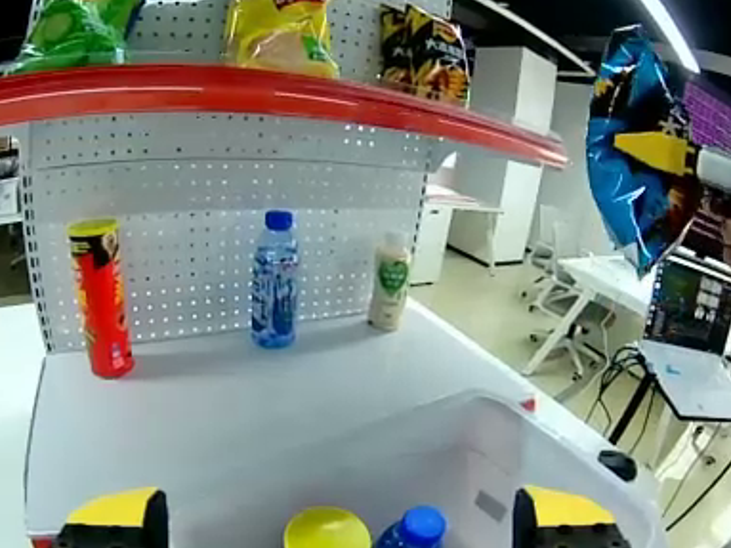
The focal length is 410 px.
Prompt: Could you estimate how far pixel 512,178 is from the camera?
Response: roughly 419 cm

Prompt: I want the one farther from the camera, pixel 336,18 or pixel 502,153.
Response: pixel 336,18

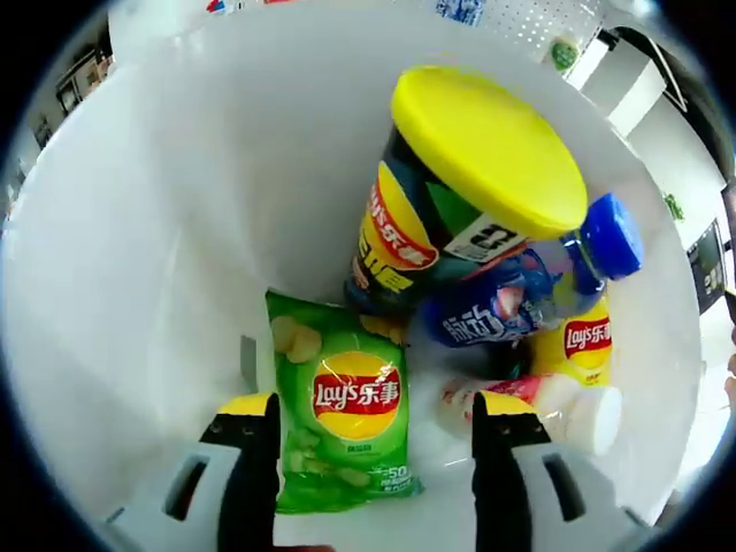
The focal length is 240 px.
Prompt: Could you estimate how far pixel 206,298 is from the camera?
Response: roughly 10 cm

Prompt: I want the one farther from the camera, pixel 469,317 or pixel 232,330.
Response: pixel 469,317

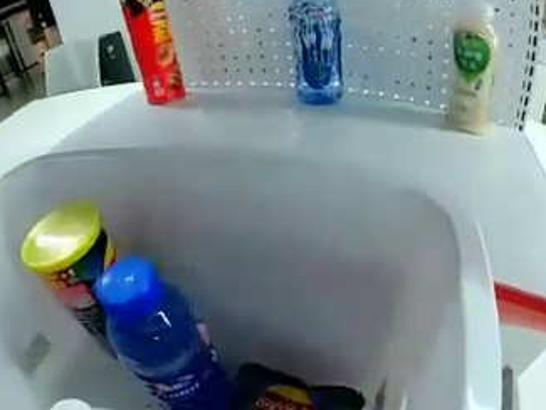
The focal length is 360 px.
Prompt: Could you estimate how far pixel 261,17 is from the camera?
Response: roughly 53 cm

Prompt: I want the one farther from the camera, pixel 73,385 or pixel 410,301.
Response: pixel 73,385

